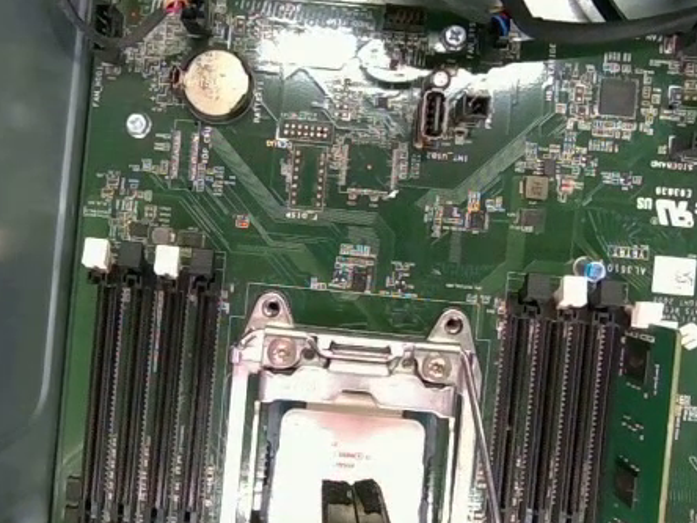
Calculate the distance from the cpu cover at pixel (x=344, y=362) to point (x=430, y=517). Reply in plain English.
Close to 0.054m.

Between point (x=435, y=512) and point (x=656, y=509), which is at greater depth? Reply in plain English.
The more distant is point (x=435, y=512).

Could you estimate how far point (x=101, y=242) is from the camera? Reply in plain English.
Estimated at 0.170m.

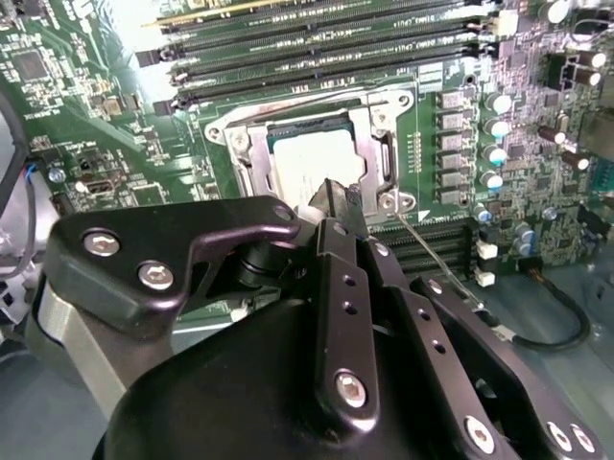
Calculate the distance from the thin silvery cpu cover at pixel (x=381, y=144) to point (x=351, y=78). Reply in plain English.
Close to 0.035m.

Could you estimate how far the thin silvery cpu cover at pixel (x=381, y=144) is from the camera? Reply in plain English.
Estimated at 0.191m.

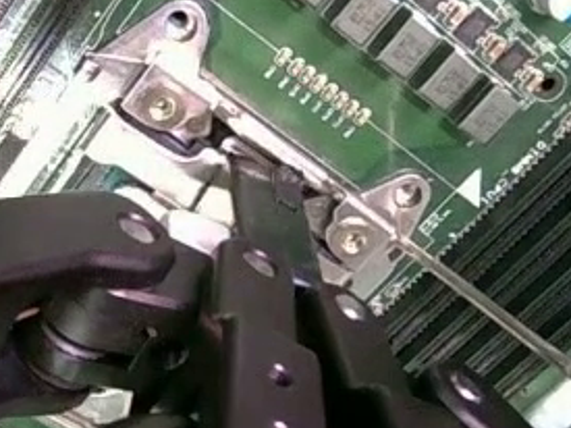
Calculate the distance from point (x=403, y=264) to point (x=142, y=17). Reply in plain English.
Close to 0.074m.

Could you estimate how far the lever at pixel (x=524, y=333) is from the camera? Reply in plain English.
Estimated at 0.180m.

